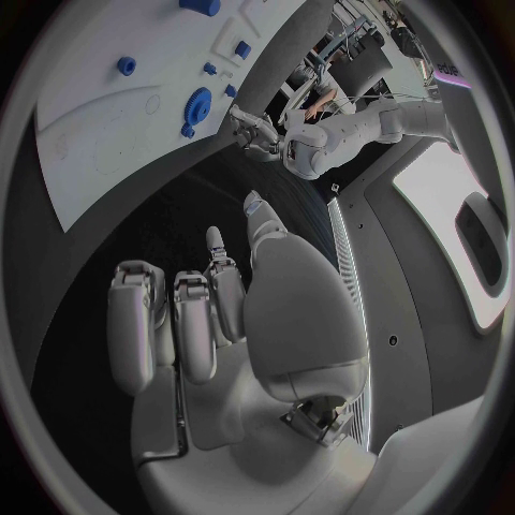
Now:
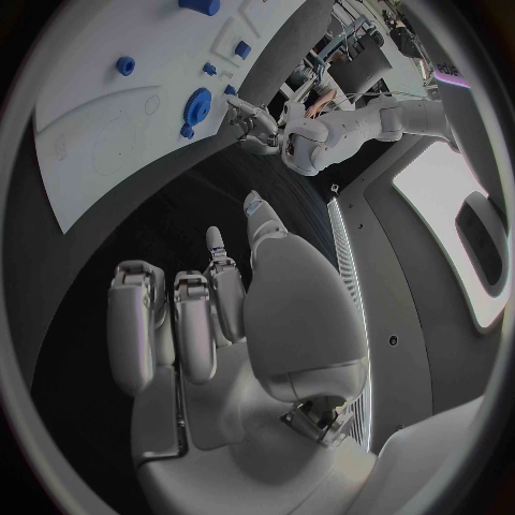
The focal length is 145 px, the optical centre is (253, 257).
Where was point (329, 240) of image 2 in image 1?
[330, 240]
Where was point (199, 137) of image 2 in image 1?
[199, 137]
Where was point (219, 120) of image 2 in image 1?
[219, 120]
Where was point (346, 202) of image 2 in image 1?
[346, 202]
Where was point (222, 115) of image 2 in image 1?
[222, 115]
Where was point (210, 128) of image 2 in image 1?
[211, 127]
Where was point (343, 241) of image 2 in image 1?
[343, 241]
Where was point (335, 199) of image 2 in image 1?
[335, 198]
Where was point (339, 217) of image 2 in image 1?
[339, 216]
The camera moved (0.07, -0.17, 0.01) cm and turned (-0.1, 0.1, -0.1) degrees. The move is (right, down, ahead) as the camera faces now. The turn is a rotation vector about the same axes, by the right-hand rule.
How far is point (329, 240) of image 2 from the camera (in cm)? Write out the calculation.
Match in image 1: (330, 240)
Lens distortion: too large to triangulate
Depth by eye: about 224.8 cm
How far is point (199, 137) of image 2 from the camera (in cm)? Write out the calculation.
Match in image 1: (199, 137)
Lens distortion: too large to triangulate
Depth by eye: about 28.5 cm
